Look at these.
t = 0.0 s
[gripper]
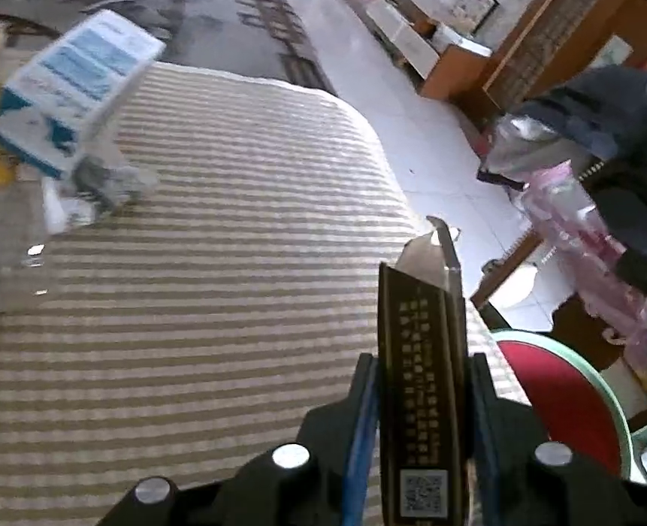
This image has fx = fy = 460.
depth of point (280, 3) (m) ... 0.61
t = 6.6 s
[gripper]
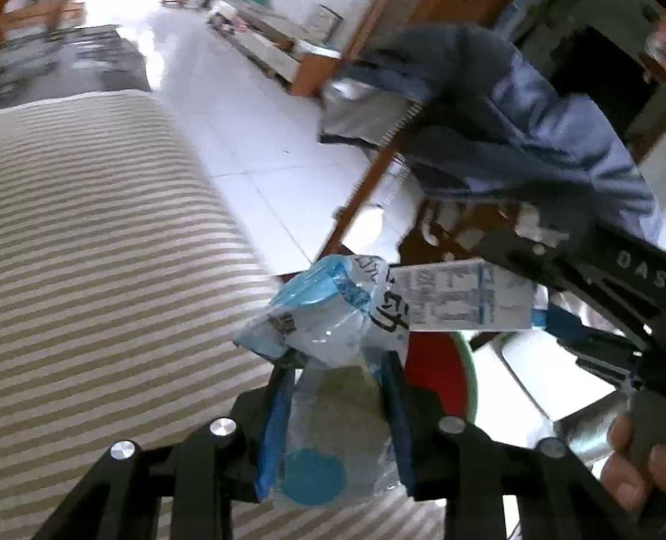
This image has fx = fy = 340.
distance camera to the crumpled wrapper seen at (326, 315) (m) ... 0.10
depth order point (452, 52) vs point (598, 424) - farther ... point (598, 424)
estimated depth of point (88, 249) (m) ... 0.18
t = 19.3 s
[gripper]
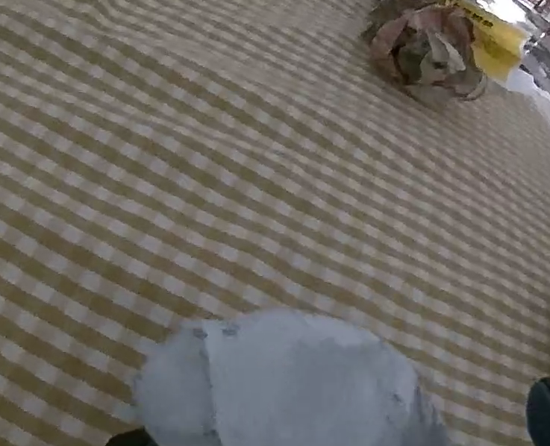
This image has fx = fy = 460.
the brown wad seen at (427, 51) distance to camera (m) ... 0.21
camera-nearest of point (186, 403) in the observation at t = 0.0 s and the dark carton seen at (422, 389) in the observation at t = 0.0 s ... dark carton seen at (422, 389) in the observation at t = 0.0 s
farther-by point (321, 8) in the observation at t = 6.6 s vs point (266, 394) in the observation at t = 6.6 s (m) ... 2.18
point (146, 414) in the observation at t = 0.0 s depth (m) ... 0.20
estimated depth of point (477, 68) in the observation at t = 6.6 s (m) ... 0.40
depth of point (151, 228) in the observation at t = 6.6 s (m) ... 0.21
